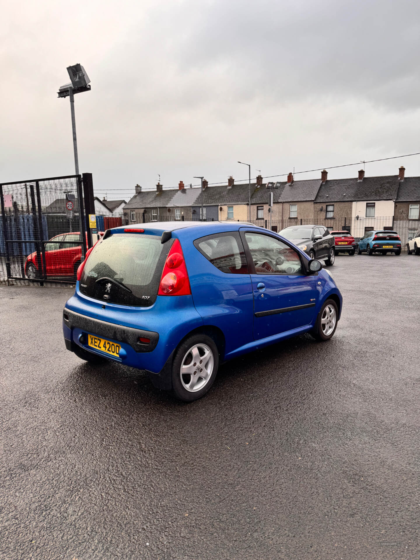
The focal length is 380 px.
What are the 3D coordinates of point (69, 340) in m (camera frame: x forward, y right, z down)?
(4.03, -1.50, 0.65)

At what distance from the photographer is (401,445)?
9.23 feet

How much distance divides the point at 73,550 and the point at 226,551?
78 cm

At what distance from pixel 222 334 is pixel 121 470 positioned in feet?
5.08

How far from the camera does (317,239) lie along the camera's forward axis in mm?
14758

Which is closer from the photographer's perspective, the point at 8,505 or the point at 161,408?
the point at 8,505

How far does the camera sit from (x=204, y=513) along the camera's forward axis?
215cm

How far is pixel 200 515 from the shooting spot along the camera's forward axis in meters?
2.13

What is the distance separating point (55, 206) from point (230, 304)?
7727 millimetres

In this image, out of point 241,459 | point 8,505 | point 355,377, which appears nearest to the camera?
point 8,505

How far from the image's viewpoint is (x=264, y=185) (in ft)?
178

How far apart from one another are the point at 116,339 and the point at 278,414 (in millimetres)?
1571

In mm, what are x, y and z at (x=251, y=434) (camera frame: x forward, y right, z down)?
(2959, 326, 1211)

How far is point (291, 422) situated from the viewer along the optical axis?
3.14 metres

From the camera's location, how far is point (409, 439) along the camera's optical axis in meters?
2.90

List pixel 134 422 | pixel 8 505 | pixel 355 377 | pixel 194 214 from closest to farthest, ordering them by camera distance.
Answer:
pixel 8 505 < pixel 134 422 < pixel 355 377 < pixel 194 214

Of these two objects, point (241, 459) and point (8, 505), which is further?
point (241, 459)

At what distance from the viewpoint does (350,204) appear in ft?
151

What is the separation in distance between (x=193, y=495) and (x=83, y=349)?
2.35m

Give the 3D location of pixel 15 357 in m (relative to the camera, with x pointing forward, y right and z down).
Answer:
(4.73, -2.44, 0.97)

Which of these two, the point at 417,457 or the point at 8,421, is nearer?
the point at 417,457

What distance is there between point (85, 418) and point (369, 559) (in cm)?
231

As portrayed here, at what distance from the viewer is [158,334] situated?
317cm
